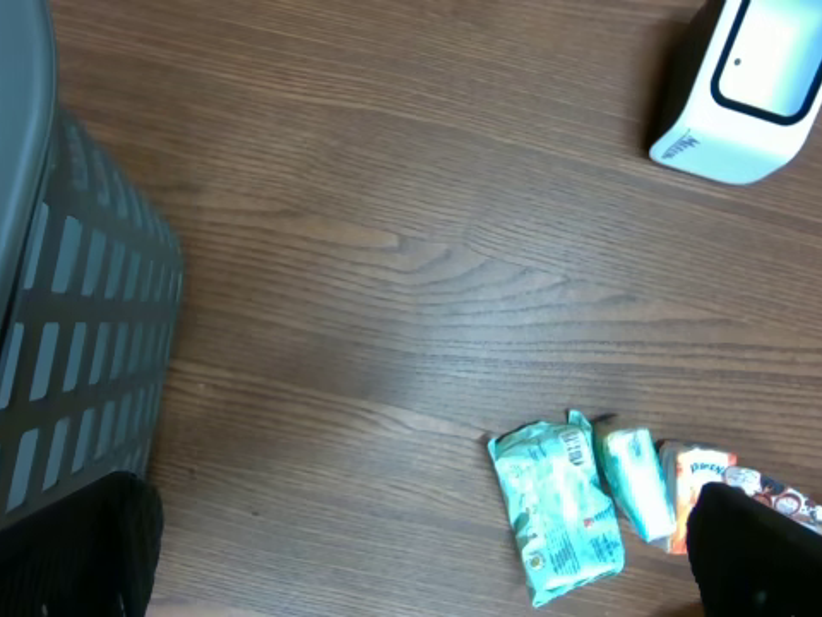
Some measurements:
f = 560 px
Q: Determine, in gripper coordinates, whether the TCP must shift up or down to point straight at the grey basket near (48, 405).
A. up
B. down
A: B
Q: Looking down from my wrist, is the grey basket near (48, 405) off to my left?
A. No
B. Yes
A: B
